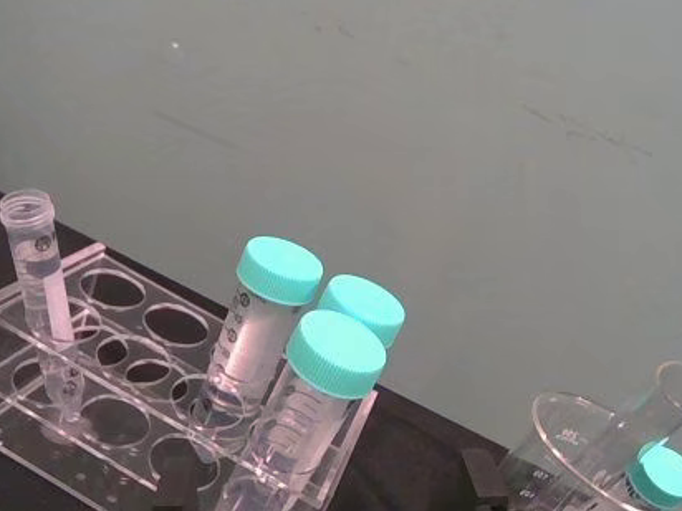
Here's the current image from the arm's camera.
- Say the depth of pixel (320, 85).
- 28.8 inches
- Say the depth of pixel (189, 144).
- 31.3 inches
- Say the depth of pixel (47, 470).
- 10.8 inches
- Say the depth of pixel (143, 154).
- 32.1 inches
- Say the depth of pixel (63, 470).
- 10.8 inches
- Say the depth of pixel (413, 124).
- 28.3 inches
